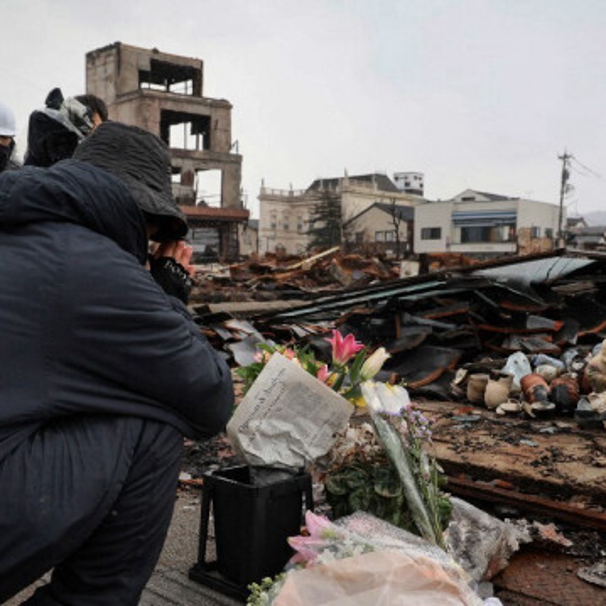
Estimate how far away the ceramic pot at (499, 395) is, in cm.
540.2
